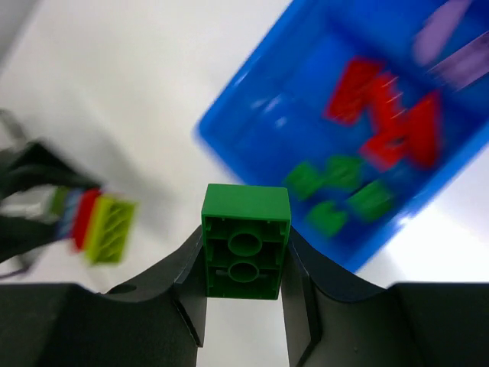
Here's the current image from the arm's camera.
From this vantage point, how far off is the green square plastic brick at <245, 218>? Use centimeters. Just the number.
10.8

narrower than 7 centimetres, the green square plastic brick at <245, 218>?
yes

